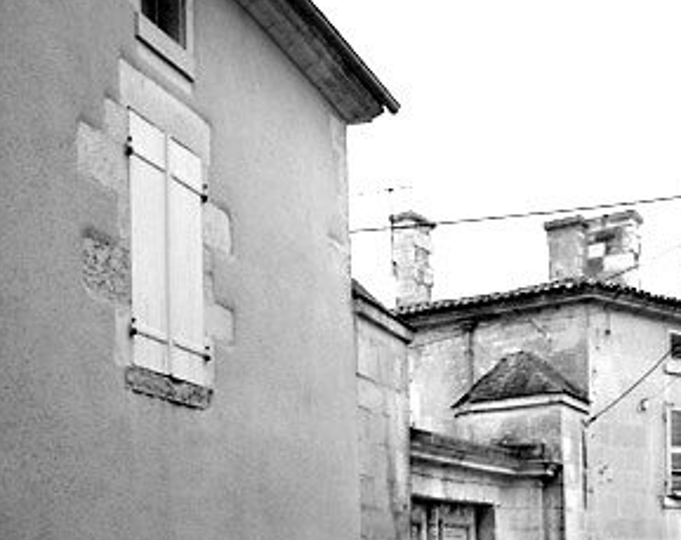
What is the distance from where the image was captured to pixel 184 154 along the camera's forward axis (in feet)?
31.3

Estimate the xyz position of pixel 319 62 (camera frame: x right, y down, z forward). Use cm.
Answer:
(-16, -150, 1166)

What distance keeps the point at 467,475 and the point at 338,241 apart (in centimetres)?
506

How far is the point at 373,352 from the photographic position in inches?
500

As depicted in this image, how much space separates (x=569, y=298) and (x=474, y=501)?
4.67 meters

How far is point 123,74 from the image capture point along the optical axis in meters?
8.80

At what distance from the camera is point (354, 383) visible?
1218cm

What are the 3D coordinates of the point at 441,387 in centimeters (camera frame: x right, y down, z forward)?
(136, 159, 2145)

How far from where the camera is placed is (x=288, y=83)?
11.4m

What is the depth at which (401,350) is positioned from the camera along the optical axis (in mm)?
13363

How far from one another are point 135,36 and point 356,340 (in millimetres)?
4052

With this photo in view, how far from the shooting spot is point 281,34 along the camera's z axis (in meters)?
11.1

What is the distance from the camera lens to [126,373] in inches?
334

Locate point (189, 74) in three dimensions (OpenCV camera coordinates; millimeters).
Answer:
(-919, -1187, 9696)

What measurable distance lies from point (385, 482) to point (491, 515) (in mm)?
4727

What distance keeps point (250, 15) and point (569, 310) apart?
1069 cm

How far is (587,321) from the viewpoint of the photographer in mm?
20489
